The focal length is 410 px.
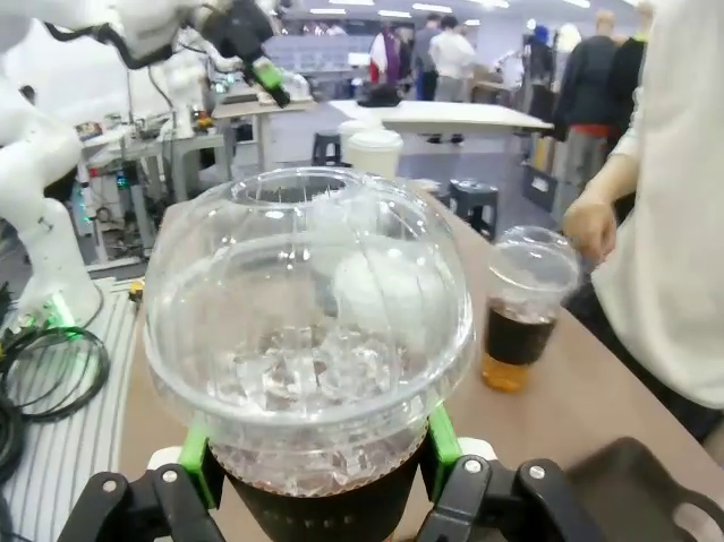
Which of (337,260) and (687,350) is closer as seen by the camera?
(337,260)

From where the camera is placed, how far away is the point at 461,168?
4.109 m

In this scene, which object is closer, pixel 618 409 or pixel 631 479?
pixel 631 479

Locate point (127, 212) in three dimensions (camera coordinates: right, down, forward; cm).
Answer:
(-175.1, -45.0, 270.7)

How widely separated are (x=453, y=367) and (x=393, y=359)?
0.014 m

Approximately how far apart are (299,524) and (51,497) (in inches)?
22.06

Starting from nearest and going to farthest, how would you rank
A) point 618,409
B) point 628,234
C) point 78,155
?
point 618,409
point 628,234
point 78,155

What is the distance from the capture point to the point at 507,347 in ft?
1.255

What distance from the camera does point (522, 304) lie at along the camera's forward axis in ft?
1.144

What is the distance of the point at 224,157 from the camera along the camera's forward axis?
2.311 metres

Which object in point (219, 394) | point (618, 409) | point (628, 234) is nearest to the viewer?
point (219, 394)

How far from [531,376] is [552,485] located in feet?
1.306

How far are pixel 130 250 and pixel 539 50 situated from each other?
424.0cm

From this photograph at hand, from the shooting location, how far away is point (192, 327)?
3.34 inches

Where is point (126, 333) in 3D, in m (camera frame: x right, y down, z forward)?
(-0.458, 0.118, 0.702)

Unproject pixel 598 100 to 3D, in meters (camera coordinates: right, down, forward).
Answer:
(1.539, -1.126, 2.206)

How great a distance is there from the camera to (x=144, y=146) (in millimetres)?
2044

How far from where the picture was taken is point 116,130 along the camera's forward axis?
2.001 metres

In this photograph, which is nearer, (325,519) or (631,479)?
(325,519)

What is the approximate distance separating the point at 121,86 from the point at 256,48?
2.172 m

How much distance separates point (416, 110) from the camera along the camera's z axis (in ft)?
6.798

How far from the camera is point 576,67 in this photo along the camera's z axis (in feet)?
7.174

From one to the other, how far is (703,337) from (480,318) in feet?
1.055
